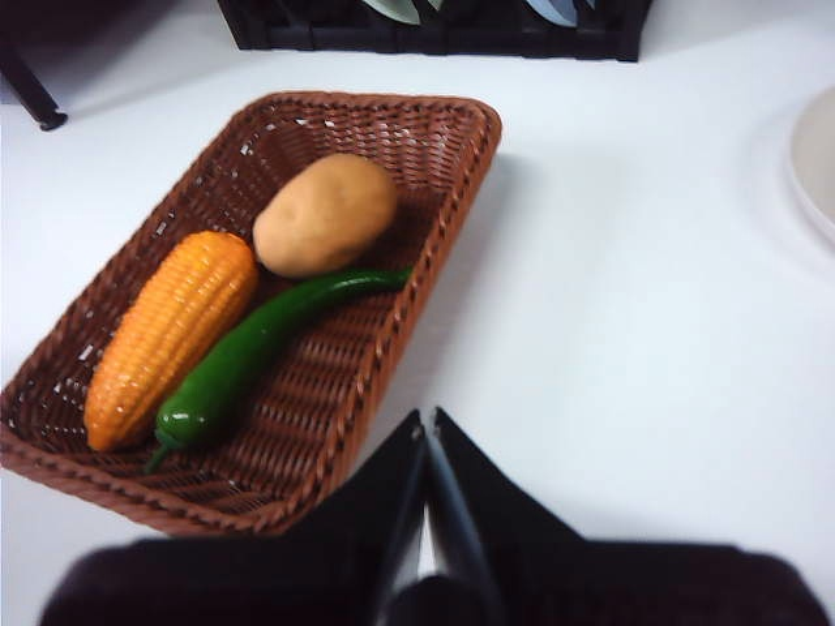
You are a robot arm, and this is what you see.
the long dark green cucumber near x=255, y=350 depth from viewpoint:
31.6 cm.
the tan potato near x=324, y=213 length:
8.8 cm.
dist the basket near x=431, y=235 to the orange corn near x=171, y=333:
14.8 cm.
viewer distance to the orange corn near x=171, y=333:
31.4 cm.
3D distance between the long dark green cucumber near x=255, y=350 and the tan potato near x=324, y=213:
8.4 cm.
